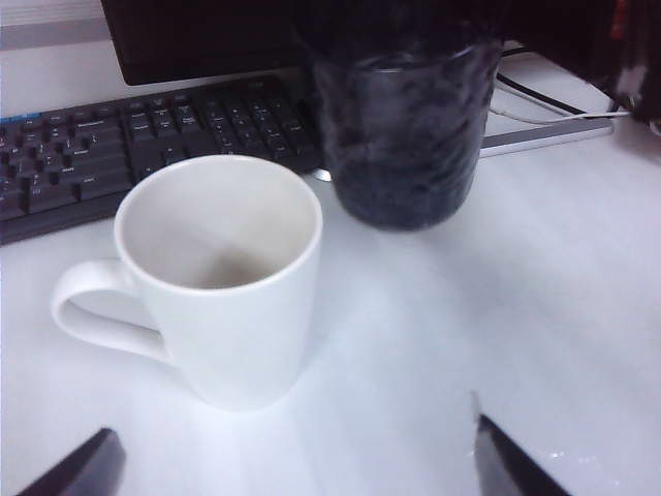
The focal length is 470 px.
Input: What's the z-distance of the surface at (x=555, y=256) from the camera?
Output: roughly 36.0 cm
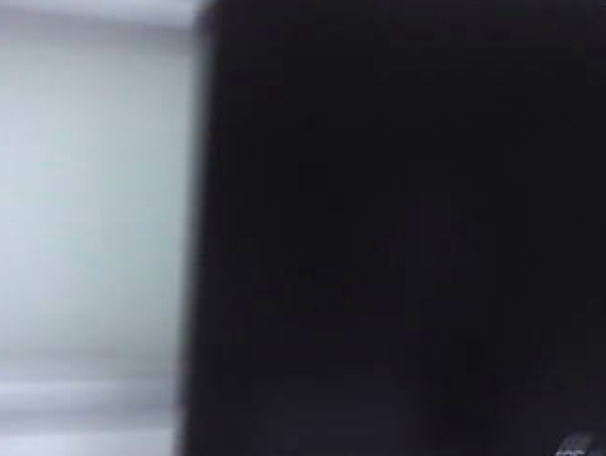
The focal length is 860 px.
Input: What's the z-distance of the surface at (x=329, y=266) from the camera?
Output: roughly 51.2 cm
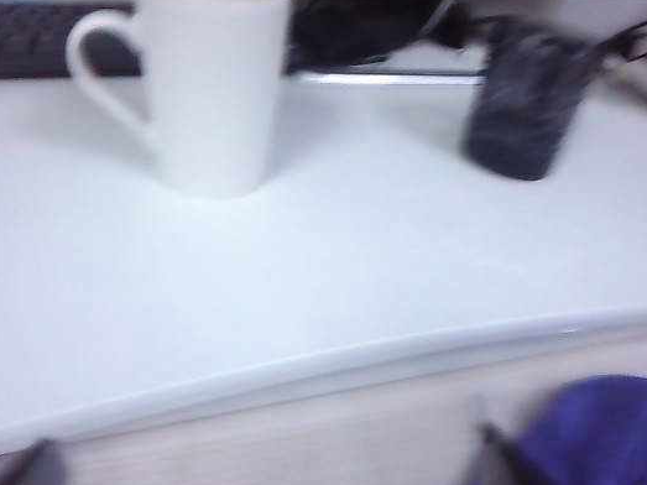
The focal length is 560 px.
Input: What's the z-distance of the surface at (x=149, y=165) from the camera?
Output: roughly 37.4 cm
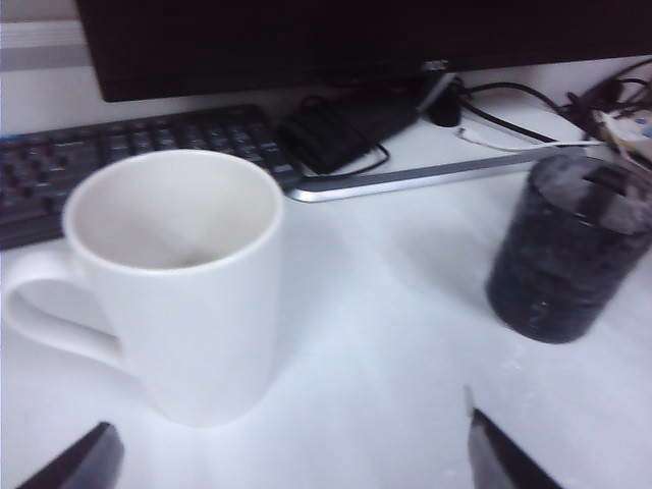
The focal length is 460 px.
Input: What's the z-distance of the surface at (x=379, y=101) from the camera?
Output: roughly 46.4 cm
